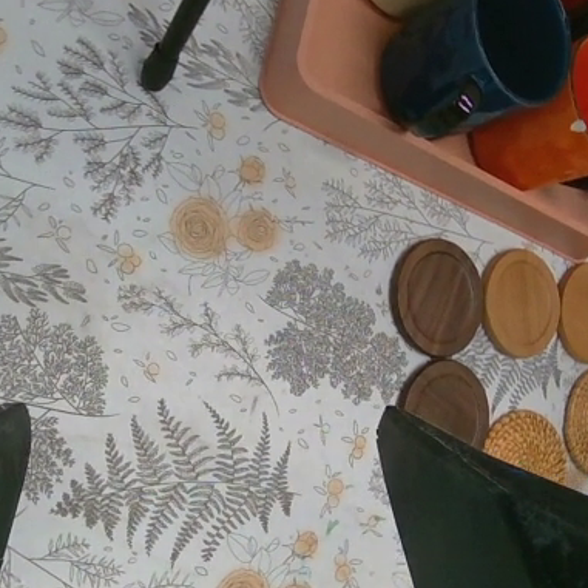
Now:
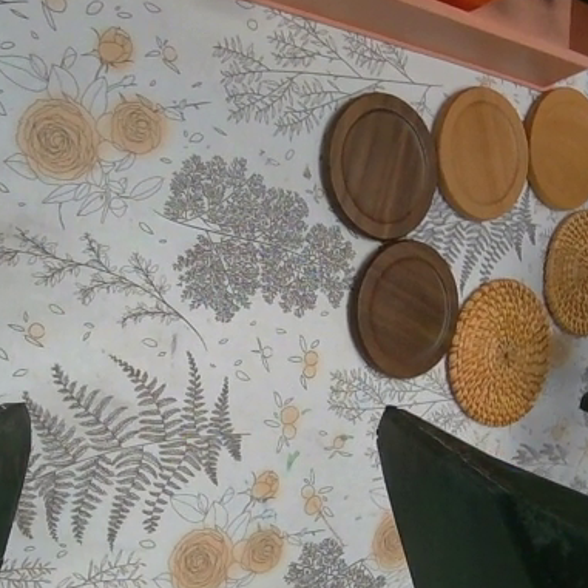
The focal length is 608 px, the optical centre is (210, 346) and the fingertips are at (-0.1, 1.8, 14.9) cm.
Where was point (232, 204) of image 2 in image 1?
[317, 303]
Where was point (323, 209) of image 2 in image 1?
[387, 321]
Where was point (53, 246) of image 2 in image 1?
[179, 306]
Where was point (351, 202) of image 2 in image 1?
[410, 320]
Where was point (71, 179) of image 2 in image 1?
[203, 259]
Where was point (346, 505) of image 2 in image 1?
[371, 581]
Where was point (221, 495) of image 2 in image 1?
[268, 543]
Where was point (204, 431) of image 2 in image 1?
[264, 483]
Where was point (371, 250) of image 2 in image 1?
[421, 362]
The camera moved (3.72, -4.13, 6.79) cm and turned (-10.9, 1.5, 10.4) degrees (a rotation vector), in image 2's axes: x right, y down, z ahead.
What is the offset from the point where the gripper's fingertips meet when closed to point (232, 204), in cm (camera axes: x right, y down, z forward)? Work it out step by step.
Same point in image 1: (317, 303)
Lens distortion: small
Corrected for the turn = (317, 303) rotated by (10.9, -1.5, -10.4) degrees = (284, 167)
Disparity in x = 284 - 232 = 52 px
Pixels from centre = 284 - 210 = 74 px
Depth = (focal length × move right - pixels from centre × move ahead) / disparity = (608 × 3.72 - 74 × 6.79) / 52 = (2261.76 - 502.46) / 52 = 1759.3 / 52 = 33.8 cm
Right of the camera = (x - centre x) × depth / focal length = (232 - 210) × 33.8 / 608 = 1.2 cm
Down from the camera = (y - centre y) × depth / focal length = (204 - 346) × 33.8 / 608 = -7.9 cm
From the fingertips = (right, down, depth) - fingertips = (1.2, -7.9, 33.8) - (-0.1, 1.8, 14.9) = (1.3, -9.7, 18.9) cm
Between the fingers? no
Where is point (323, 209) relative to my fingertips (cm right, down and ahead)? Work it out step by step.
Same point in image 1: (387, 321)
Lens distortion: small
Corrected for the turn = (387, 321) rotated by (10.9, -1.5, -10.4) degrees = (357, 173)
Disparity in y = 173 - 209 = -36 px
Pixels from centre = 173 - 346 = -173 px
Depth = (focal length × move down - pixels from centre × move ahead) / disparity = (608 × (-4.13) - (-173) × 6.79) / (-36) = (-2511.04 - (-1174.67)) / (-36) = -1336.37 / (-36) = 37.1 cm
Right of the camera = (x - centre x) × depth / focal length = (323 - 210) × 37.1 / 608 = 6.9 cm
Down from the camera = (y - centre y) × depth / focal length = (209 - 346) × 37.1 / 608 = -8.4 cm
From the fingertips = (right, down, depth) - fingertips = (6.9, -8.4, 37.1) - (-0.1, 1.8, 14.9) = (7.0, -10.2, 22.2) cm
Between the fingers? no
